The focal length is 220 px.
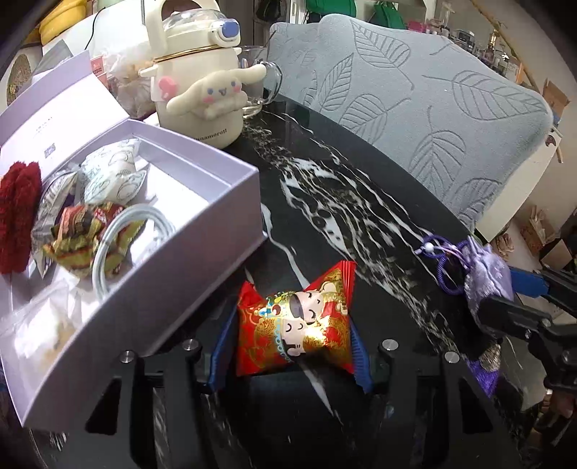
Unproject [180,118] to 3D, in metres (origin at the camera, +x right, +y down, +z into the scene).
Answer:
(-0.096, -0.113, 0.159)

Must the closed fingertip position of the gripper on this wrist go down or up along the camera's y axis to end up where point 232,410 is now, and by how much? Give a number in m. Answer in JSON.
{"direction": "down", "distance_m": 0.054}

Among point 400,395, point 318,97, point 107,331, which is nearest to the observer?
point 400,395

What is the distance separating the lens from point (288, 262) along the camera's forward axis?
148mm

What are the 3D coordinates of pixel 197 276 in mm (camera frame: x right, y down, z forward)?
(-49, 18, 113)

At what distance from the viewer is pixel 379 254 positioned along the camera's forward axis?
0.154 m

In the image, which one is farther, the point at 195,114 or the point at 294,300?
the point at 195,114

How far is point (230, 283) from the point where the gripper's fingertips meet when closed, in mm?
38

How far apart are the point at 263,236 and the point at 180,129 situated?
134 millimetres

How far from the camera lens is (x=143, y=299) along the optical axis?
0.083m

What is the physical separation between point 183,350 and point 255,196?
0.087m

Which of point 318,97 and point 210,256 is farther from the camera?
point 318,97

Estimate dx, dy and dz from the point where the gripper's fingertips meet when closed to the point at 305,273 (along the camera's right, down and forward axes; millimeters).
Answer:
(12, -16, 13)

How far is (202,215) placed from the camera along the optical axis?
3.70 inches

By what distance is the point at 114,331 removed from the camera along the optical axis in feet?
0.240

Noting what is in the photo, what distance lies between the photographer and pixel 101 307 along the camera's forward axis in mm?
63

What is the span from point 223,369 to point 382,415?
0.198 ft

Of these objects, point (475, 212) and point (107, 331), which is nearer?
point (107, 331)

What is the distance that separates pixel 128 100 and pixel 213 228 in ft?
1.361

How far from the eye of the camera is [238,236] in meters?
0.127

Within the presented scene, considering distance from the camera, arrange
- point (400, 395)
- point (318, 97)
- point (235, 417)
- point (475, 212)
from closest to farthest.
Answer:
point (400, 395)
point (235, 417)
point (475, 212)
point (318, 97)

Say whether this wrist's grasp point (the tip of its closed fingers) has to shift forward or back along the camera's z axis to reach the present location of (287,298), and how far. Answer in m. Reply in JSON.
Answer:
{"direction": "back", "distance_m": 0.037}

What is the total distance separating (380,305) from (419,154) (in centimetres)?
25.2

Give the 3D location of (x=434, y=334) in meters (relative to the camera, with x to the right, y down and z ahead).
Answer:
(0.100, 0.062, 0.117)

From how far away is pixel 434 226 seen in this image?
175 mm

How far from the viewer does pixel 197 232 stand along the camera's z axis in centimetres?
9.6

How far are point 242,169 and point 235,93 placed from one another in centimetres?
10.7
